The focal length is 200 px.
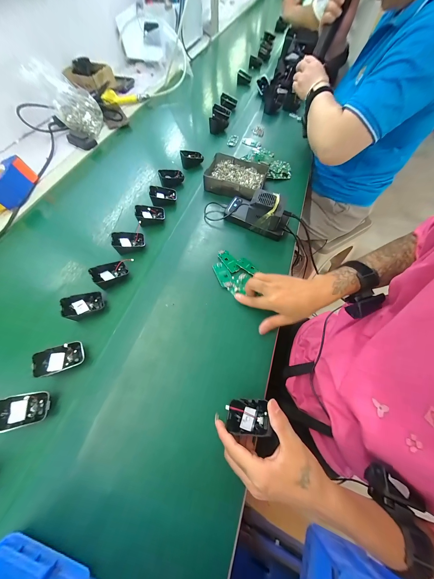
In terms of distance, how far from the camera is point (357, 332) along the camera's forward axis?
0.384 m

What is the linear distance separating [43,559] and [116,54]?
5.852 ft

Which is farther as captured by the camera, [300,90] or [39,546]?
[300,90]

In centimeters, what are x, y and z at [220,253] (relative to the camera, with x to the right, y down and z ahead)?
(0.7, -8.3, 45.1)

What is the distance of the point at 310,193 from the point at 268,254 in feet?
1.193

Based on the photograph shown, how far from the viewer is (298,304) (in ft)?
1.108

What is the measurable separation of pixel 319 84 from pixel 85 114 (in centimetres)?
72.2

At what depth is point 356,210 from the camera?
2.220 feet

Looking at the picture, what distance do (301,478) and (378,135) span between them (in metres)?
0.675

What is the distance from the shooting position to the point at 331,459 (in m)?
0.384

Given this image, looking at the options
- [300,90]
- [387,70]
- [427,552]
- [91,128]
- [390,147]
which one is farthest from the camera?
[91,128]

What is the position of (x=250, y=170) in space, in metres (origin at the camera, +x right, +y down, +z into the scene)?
(0.095, -0.339, 0.557)

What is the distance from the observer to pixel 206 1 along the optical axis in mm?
1031

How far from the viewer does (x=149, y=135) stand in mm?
945

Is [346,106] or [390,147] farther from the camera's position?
[390,147]

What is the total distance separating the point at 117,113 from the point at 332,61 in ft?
2.601

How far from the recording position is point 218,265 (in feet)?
1.462

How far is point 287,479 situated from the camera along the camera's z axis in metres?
0.223

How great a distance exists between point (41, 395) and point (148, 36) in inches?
62.83

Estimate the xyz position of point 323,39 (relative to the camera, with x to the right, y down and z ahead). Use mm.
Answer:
(291, -682, 533)

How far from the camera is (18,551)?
23.1cm

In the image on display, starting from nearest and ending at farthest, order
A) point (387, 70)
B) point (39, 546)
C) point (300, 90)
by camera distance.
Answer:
point (39, 546) → point (387, 70) → point (300, 90)

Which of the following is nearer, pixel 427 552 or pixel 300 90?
pixel 427 552
